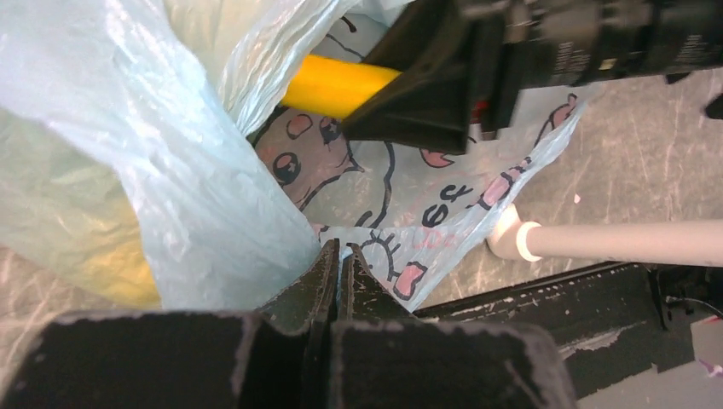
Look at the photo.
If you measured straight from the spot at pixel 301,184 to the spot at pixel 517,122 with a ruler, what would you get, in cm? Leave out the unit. 17.7
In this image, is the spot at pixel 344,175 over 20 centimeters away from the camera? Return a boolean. True
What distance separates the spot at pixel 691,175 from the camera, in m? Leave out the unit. 0.461
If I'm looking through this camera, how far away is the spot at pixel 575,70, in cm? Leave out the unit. 18.0
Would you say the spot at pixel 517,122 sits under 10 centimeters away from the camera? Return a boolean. False
